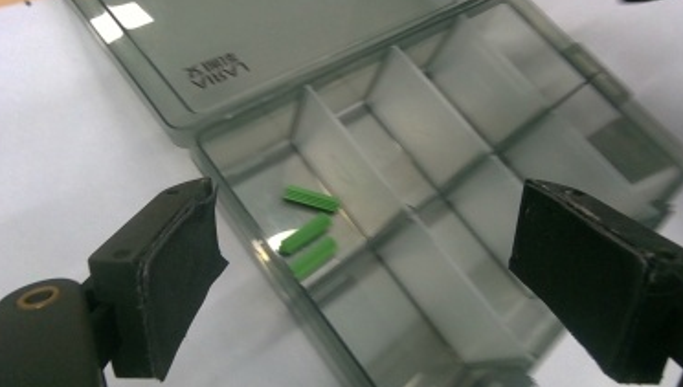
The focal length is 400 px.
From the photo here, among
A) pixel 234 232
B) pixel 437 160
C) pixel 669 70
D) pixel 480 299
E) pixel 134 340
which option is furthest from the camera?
pixel 669 70

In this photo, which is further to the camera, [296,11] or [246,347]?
[296,11]

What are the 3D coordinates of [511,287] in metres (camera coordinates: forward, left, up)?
(0.189, -0.079, -0.044)

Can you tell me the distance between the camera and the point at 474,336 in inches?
5.91

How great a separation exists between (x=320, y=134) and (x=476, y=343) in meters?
0.101

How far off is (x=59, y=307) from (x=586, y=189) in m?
0.212

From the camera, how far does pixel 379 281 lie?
17.3 cm

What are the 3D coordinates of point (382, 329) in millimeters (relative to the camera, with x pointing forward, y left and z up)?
(166, -17, -56)

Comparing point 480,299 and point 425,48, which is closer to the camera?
point 480,299

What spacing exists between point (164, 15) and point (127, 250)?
0.591 ft

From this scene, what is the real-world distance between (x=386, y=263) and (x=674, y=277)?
0.380ft

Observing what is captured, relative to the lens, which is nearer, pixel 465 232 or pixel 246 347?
pixel 246 347

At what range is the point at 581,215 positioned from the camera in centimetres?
8.1

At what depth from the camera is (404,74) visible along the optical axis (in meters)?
0.178

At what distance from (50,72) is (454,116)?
179 mm

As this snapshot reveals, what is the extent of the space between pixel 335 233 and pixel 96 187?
0.331 ft

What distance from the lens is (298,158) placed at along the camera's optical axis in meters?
0.187

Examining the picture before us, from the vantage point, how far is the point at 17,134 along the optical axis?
158mm

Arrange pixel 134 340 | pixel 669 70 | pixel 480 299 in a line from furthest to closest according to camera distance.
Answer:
1. pixel 669 70
2. pixel 480 299
3. pixel 134 340

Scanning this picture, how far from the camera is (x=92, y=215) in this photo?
6.03 inches

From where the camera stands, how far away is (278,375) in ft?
0.488

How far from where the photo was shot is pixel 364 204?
164 millimetres

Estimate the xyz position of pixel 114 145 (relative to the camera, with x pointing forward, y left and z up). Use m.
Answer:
(0.168, 0.098, 0.021)
